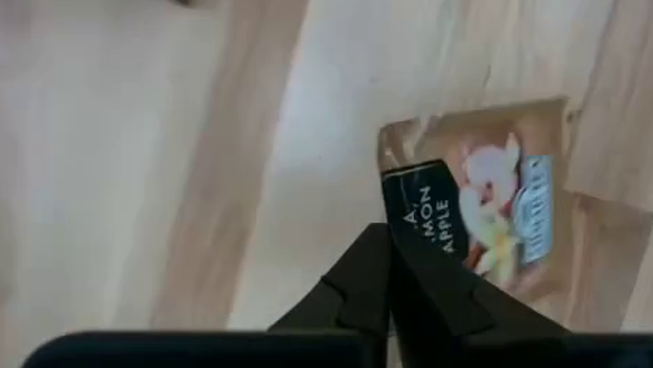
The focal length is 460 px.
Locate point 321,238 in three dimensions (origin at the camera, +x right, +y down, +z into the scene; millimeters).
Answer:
(-1, 19, 161)

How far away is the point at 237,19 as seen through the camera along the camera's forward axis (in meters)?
0.158

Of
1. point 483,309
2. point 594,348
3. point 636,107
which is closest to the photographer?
point 594,348

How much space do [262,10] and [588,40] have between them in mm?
109

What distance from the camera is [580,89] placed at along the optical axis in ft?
0.469

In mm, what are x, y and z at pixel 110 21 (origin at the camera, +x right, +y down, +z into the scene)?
(-78, -58, 165)

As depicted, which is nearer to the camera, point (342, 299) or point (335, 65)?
point (342, 299)

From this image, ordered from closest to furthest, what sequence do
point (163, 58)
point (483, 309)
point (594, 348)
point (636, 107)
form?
point (594, 348) < point (483, 309) < point (636, 107) < point (163, 58)

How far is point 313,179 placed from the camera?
159 millimetres

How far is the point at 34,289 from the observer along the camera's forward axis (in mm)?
180

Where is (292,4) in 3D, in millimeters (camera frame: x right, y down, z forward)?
(-12, -61, 154)

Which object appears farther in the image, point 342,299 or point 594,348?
point 342,299

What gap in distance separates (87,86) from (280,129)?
0.074 metres

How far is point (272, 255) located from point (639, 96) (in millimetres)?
134

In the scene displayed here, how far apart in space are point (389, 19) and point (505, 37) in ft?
0.128

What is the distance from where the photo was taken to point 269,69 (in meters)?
0.158

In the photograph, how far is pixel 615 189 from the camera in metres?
0.144

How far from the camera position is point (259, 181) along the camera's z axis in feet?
0.533

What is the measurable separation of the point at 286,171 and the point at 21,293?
0.377ft

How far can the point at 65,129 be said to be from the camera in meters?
0.172

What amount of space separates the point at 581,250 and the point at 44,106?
19.8cm

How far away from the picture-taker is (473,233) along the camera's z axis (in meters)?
0.149

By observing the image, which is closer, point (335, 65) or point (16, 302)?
point (335, 65)
